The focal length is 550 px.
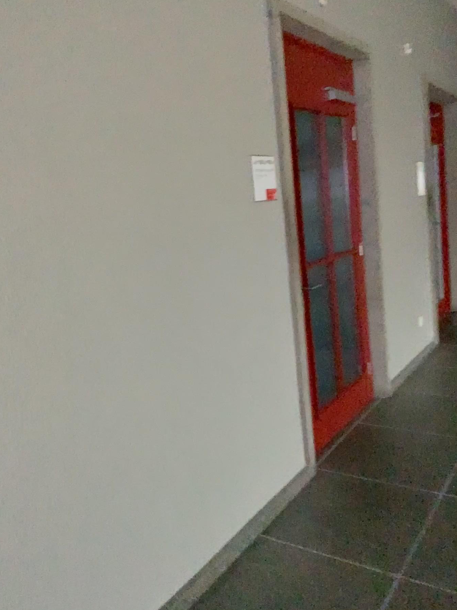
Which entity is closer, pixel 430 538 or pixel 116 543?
pixel 116 543

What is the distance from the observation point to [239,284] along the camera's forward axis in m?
2.43

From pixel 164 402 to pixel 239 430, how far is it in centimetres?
54

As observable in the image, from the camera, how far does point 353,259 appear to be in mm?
3761

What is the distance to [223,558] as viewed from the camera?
90.7 inches

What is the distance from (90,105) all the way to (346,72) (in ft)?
7.76

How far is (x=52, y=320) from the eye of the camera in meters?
1.60

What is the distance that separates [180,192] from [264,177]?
0.66 metres

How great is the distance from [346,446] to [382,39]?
291cm

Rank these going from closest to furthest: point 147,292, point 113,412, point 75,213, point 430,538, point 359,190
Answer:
point 75,213 → point 113,412 → point 147,292 → point 430,538 → point 359,190

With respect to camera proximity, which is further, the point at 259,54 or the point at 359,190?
the point at 359,190

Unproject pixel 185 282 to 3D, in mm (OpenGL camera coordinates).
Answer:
(-168, 88, -2114)

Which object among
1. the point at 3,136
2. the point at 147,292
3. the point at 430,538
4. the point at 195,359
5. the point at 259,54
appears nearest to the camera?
the point at 3,136

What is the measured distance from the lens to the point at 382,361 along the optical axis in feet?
13.0

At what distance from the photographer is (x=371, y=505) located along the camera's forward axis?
2.65 meters

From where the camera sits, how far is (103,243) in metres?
1.76

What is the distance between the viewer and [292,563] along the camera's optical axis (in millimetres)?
2281

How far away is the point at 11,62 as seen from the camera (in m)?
1.47

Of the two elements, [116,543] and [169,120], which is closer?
[116,543]

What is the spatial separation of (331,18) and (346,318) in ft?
6.25

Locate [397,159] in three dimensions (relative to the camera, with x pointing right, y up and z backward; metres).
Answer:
(1.32, 1.14, -4.26)

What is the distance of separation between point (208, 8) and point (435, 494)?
2438 millimetres

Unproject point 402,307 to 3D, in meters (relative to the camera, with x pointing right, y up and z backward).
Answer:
(1.39, -0.02, -4.37)
